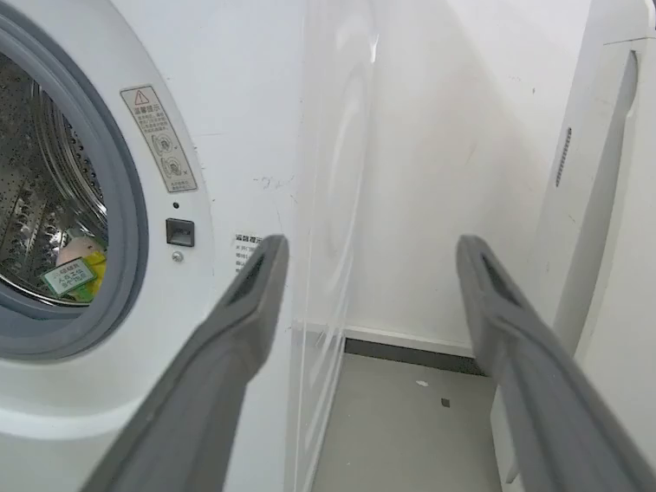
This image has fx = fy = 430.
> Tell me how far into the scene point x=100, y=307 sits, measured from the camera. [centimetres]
~39.9 centimeters.
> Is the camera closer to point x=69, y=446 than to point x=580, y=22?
Yes.
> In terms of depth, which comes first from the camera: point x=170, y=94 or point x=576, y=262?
Point x=170, y=94.
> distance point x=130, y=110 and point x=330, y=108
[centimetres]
~15.7 centimeters.
